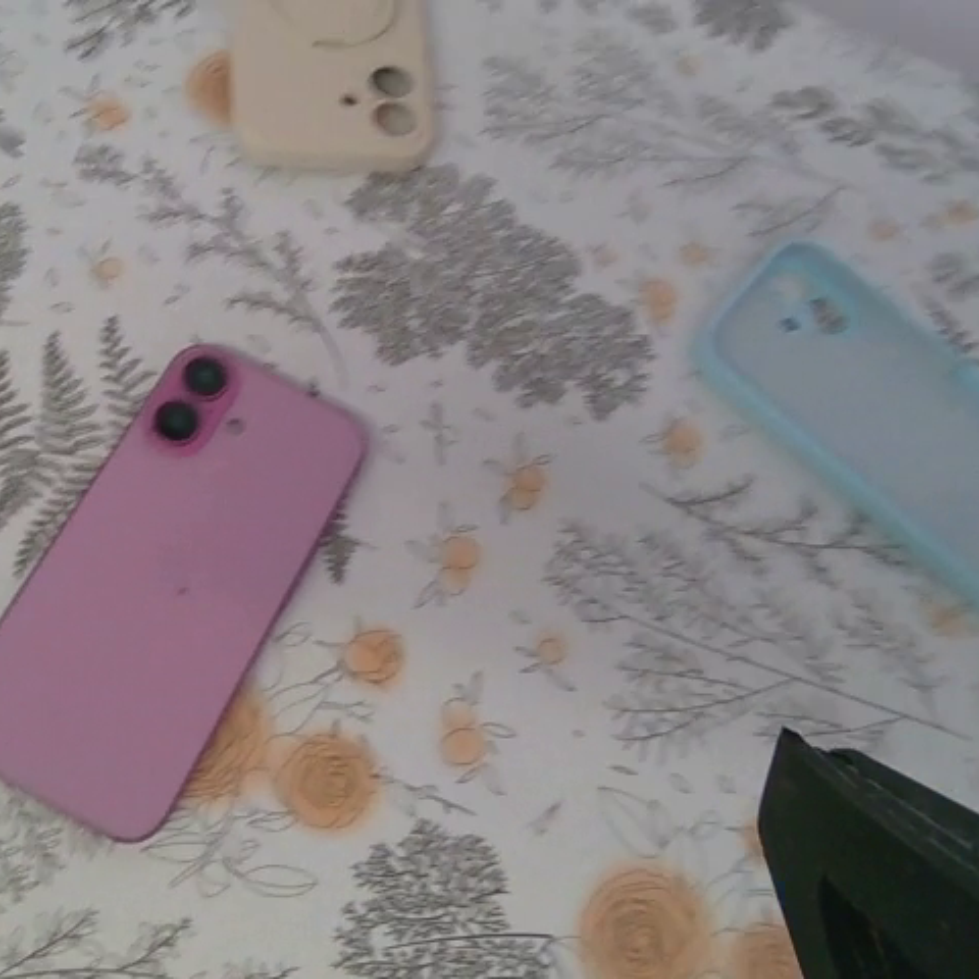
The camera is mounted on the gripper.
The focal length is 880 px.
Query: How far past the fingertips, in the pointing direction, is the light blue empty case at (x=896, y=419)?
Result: 24.3 centimetres
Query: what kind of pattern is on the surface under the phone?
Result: grey leafy plants and orange flowers
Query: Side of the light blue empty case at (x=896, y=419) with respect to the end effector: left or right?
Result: right
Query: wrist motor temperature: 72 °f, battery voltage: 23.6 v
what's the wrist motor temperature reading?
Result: the wrist motor temperature is 72 °f.
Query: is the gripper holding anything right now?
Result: no, it doesn't look like the gripper is holding or touching anything.
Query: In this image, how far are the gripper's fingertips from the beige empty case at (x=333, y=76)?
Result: 30.7 centimetres
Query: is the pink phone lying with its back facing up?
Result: yes, the back of the pink phone is facing up.
